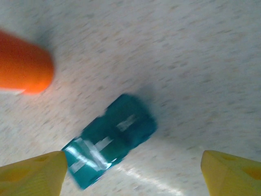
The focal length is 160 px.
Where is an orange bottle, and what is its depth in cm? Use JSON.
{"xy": [23, 65], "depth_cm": 13.1}
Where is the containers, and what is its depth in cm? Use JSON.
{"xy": [110, 139], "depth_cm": 12.9}
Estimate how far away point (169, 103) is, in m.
0.142
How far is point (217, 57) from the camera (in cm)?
13.4
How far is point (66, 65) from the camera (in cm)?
16.6
